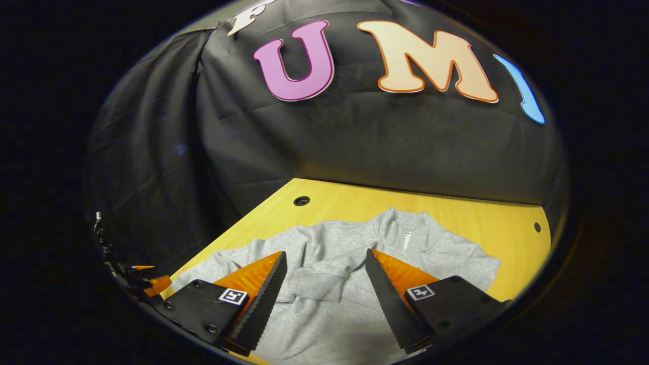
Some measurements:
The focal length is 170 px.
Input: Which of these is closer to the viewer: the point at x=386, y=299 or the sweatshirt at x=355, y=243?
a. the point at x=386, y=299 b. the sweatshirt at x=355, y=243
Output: a. the point at x=386, y=299
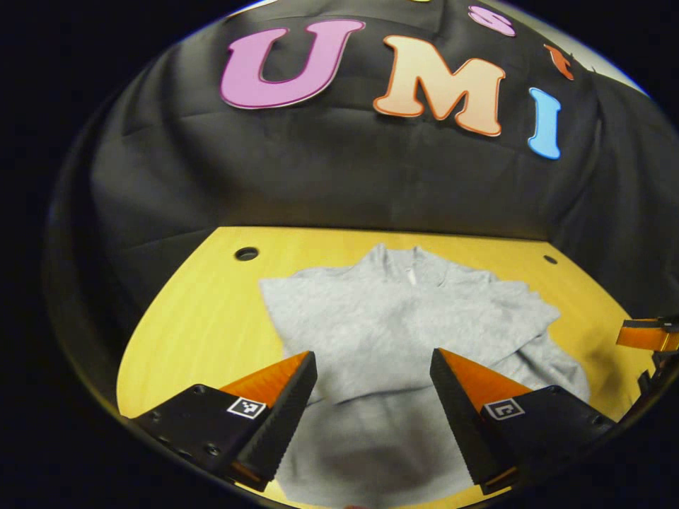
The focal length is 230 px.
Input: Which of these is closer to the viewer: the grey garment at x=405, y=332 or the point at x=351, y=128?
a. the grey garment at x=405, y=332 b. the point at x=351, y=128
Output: a. the grey garment at x=405, y=332
